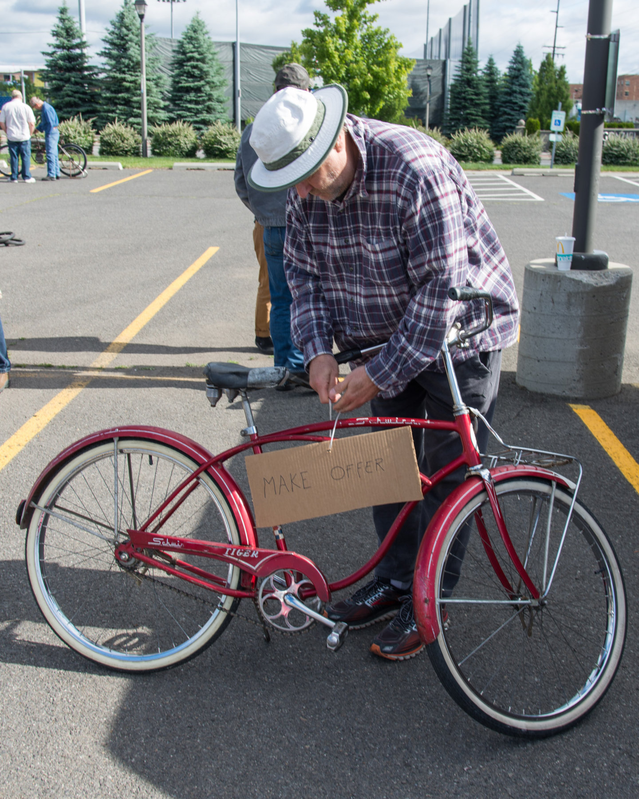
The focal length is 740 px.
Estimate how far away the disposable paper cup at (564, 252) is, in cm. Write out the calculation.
Edges: (565, 235), (565, 270)
True size ≈ 23.7 cm
Size in pixels = 270 - 235 = 35 px
Depth = focal length * true size / size in pixels = 740 * 23.7 / 35 = 501.1 cm
